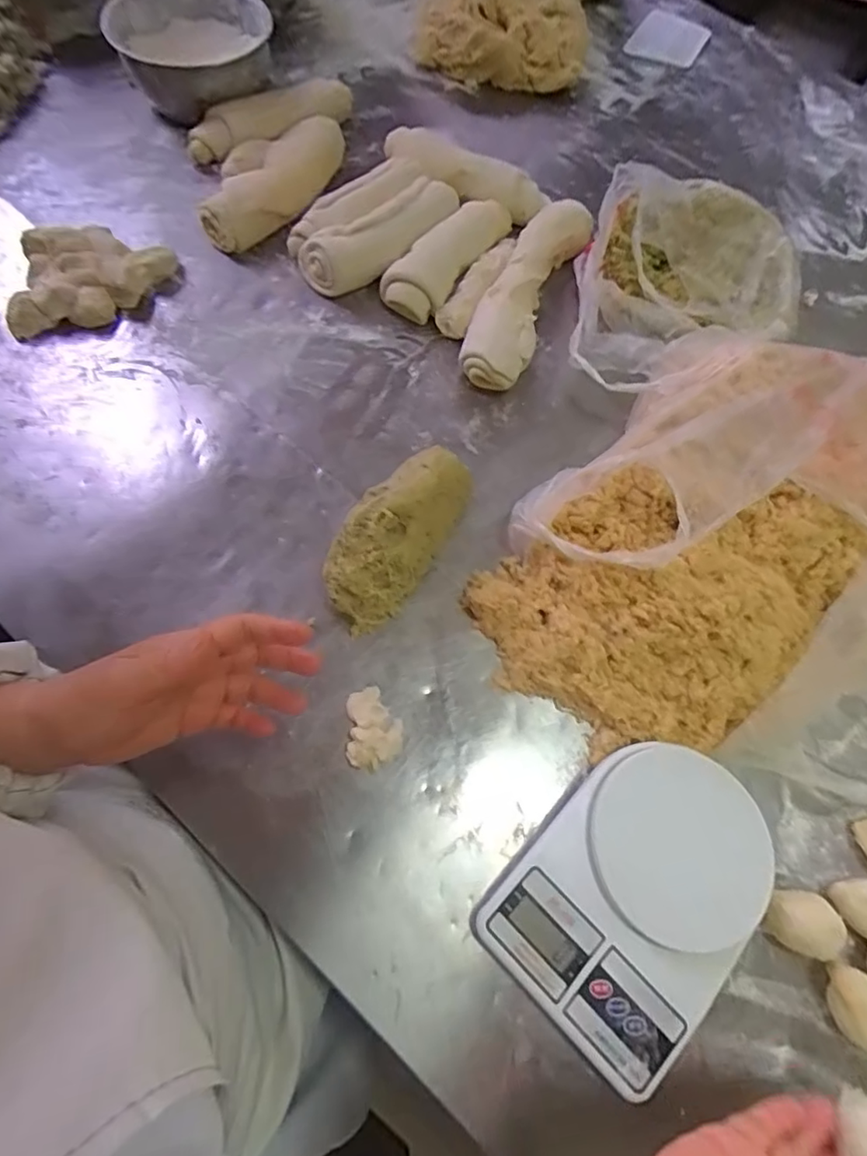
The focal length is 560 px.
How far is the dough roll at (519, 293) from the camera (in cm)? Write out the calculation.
Opposite edges: (571, 199), (478, 389)
Actual span ~ 24.3 cm
Span in pixels = sqrt((571 - 478)**2 + (389 - 199)**2) = 212 px
Distance = focal length * actual span / span in pixels = 560 * 24.3 / 212 = 64.2 cm
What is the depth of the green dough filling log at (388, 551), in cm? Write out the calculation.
Opposite edges: (449, 450), (338, 616)
Actual span ~ 17.4 cm
Span in pixels = sqrt((449 - 338)**2 + (616 - 450)**2) = 200 px
Distance = focal length * actual span / span in pixels = 560 * 17.4 / 200 = 48.7 cm
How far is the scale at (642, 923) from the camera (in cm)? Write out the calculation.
Opposite edges: (741, 784), (548, 1019)
Actual span ~ 22.5 cm
Span in pixels = sqrt((741 - 548)**2 + (1019 - 784)**2) = 304 px
Distance = focal length * actual span / span in pixels = 560 * 22.5 / 304 = 41.4 cm
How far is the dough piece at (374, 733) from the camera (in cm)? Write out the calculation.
Opposite edges: (374, 686), (374, 770)
Actual span ~ 6.8 cm
Span in pixels = 770 - 686 = 84 px
Distance = focal length * actual span / span in pixels = 560 * 6.8 / 84 = 45.3 cm
